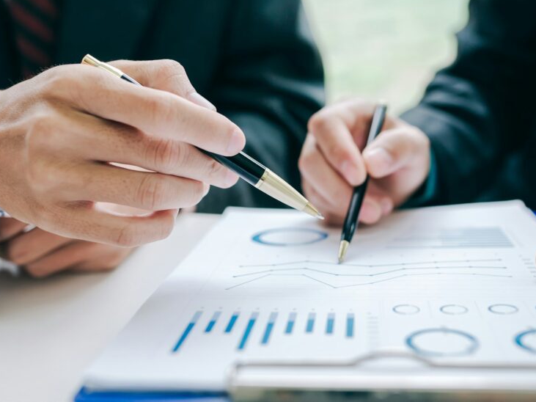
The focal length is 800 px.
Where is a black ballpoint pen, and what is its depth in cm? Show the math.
Location: (237, 160)
Edge pixels: (86, 56), (322, 218)
Span in the image = √((322 - 86)² + (218 - 56)²) = 286 px
Actual span ≈ 13.0 cm
Distance from the camera = focal length × actual span / span in the image = 800 × 13.0 / 286 = 36.4 cm
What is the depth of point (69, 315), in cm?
37.0
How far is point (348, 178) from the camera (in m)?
0.45
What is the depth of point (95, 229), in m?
0.34
